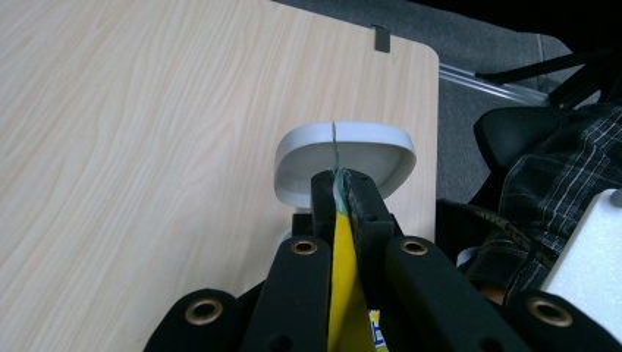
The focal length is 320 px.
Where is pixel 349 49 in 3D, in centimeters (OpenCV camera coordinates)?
(5.2, -17.1, 42.8)

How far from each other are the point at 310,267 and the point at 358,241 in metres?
0.02

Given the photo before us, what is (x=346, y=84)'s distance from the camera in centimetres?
40.0

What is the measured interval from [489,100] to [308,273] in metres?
1.56

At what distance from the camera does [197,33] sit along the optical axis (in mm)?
397

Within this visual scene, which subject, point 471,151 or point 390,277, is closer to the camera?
point 390,277

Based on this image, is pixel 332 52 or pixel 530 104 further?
pixel 530 104

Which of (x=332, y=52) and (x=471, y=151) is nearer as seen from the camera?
(x=332, y=52)

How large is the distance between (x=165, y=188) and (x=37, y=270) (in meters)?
0.12

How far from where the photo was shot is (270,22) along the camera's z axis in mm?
425

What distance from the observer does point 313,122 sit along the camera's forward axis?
1.205 ft

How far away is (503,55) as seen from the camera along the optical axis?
4.913 feet

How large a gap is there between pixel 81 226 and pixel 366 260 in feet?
0.97

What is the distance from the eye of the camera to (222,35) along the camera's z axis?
40.1 centimetres

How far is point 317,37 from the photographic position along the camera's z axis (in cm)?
42.7

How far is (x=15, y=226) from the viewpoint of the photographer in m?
0.27

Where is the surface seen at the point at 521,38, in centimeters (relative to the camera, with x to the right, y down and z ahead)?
(104.8, -68.5, 157.4)
